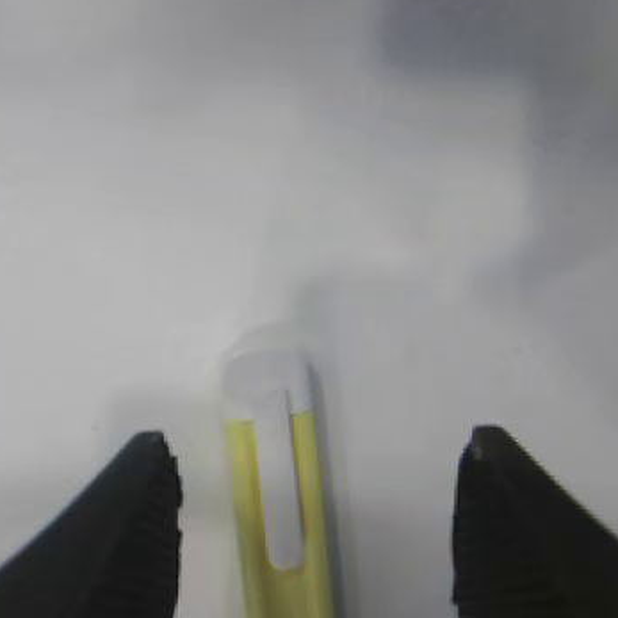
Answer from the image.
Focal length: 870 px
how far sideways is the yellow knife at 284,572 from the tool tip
Looks like 0.5 cm to the left.
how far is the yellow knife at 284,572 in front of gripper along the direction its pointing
Looks like 1.5 cm.
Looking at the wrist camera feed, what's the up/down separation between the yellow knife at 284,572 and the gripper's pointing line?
Should be 3.5 cm down.
